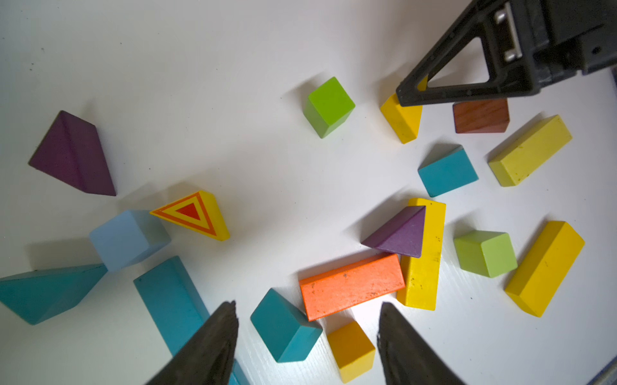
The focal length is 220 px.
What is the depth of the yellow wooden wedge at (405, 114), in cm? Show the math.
Actual span: about 4.0 cm
Edges: (392, 95), (418, 133)
Span in the image = sqrt((418 - 392)^2 + (133 - 95)^2) = 46 px
Distance = focal length * actual span / span in the image = 220 * 4.0 / 46 = 19.1 cm
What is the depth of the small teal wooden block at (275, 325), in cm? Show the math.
Actual span: about 5.6 cm
Edges: (255, 310), (309, 352)
Span in the image = sqrt((309 - 255)^2 + (352 - 310)^2) = 68 px
Distance = focal length * actual span / span in the image = 220 * 5.6 / 68 = 18.1 cm
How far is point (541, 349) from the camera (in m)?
0.215
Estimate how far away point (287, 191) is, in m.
0.195
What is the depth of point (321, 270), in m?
0.193
